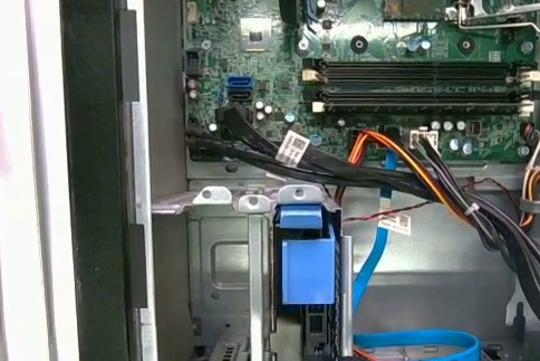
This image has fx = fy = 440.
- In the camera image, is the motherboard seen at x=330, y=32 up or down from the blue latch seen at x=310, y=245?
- Up.
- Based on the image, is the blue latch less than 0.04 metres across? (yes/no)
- Yes.
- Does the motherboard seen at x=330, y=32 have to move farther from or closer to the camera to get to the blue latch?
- Closer.
